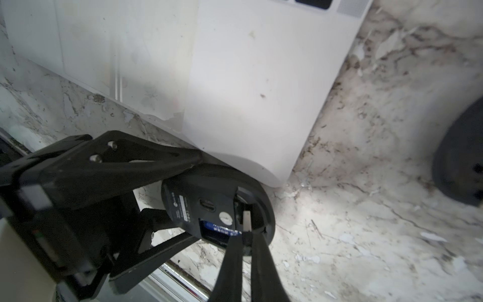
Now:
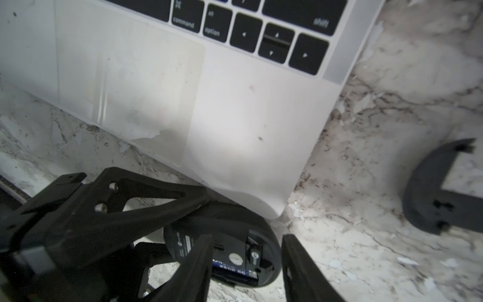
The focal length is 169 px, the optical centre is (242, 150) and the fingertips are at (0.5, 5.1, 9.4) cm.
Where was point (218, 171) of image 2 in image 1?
[217, 135]
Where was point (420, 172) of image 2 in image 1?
[459, 128]
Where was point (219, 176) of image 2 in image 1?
[219, 140]
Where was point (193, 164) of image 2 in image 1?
[193, 129]
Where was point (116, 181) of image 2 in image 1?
[114, 140]
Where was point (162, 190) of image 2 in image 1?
[158, 152]
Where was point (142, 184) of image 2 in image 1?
[139, 145]
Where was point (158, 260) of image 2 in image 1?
[161, 224]
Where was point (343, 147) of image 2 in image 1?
[360, 103]
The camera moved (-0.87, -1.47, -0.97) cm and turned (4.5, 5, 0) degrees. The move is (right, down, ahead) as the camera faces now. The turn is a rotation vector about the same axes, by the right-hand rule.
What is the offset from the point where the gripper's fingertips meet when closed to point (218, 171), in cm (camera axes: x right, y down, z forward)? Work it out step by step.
In image 1: (217, 135)
Lens distortion: small, but non-square pixels can throw off triangulation
Estimated depth ≈ 12.9 cm
Right of the camera = (x − centre x) × depth / focal length = (218 − 242) × 12.9 / 169 = -1.8 cm
Down from the camera = (y − centre y) × depth / focal length = (171 − 150) × 12.9 / 169 = 1.6 cm
From the fingertips = (right, down, depth) − fingertips = (-1.8, 1.6, 12.9) − (0.5, 5.1, 9.4) = (-2.3, -3.5, 3.5) cm
Would the fingertips close on that exact spot? no
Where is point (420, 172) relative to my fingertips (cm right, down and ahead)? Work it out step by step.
In image 1: (459, 128)
Lens distortion: small
With the camera's turn undone = (459, 128) rotated by (-4.5, -5, 0) degrees = (423, 143)
Parallax in y = 143 − 172 = -29 px
Pixels from centre = 143 − 150 = -7 px
Depth = (focal length × move down − pixels from centre × move ahead) / parallax = (169 × (-1.47) − (-7) × (-0.97)) / (-29) = (-248.43 − 6.79) / (-29) = -255.22 / (-29) = 8.8 cm
Right of the camera = (x − centre x) × depth / focal length = (420 − 242) × 8.8 / 169 = 9.3 cm
Down from the camera = (y − centre y) × depth / focal length = (172 − 150) × 8.8 / 169 = 1.1 cm
From the fingertips = (right, down, depth) − fingertips = (9.3, 1.1, 8.8) − (0.5, 5.1, 9.4) = (8.8, -4.0, -0.6) cm
Would the fingertips close on that exact spot? no
